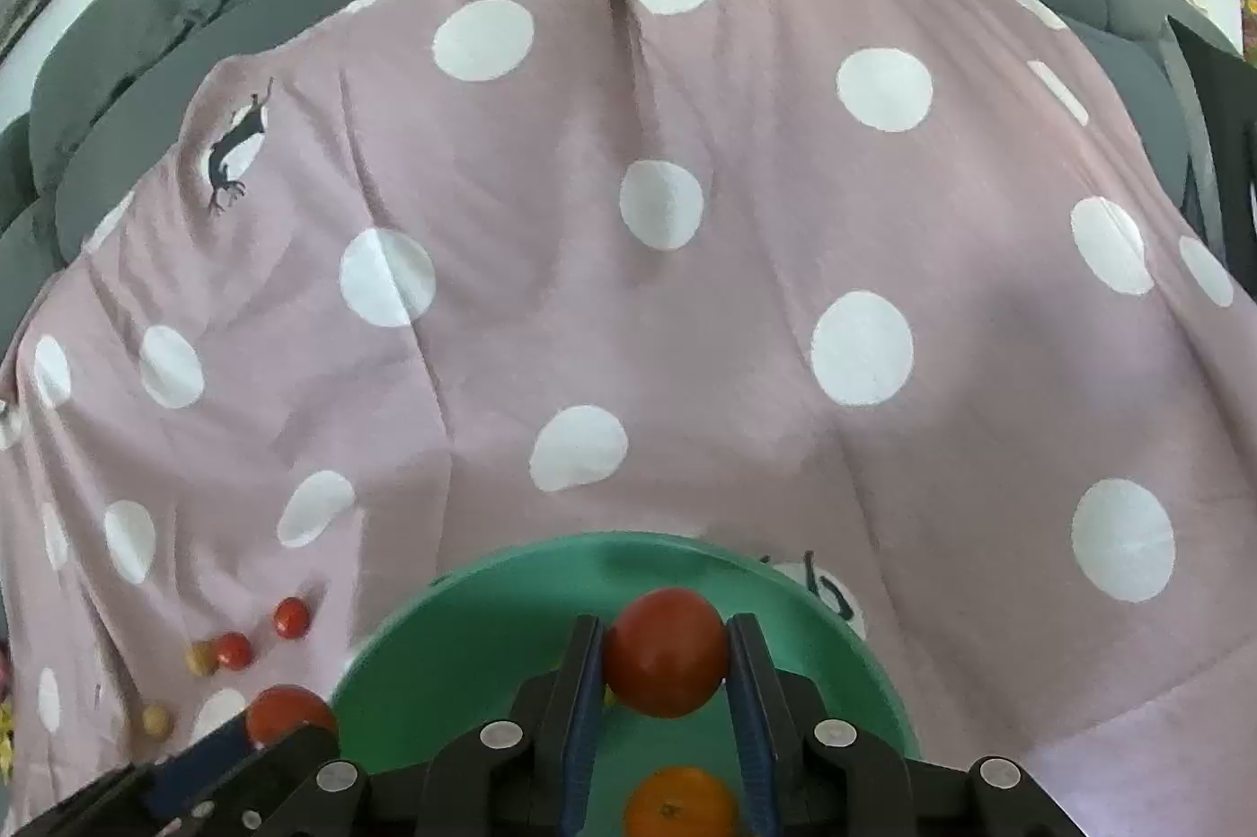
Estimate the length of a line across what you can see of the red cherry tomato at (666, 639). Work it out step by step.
True size ~ 2.7 cm
Edge pixels: (666, 588), (666, 717)
Size in pixels = 717 - 588 = 129 px
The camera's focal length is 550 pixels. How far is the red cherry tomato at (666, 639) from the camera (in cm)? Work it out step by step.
Distance from the camera = focal length * true size / size in pixels = 550 * 2.7 / 129 = 11.5 cm
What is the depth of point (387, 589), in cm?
27.8
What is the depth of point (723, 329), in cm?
35.3
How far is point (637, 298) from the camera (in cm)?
36.7
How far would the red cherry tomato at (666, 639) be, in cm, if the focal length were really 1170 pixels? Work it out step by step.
Distance from the camera = focal length * true size / size in pixels = 1170 * 2.7 / 129 = 24.5 cm
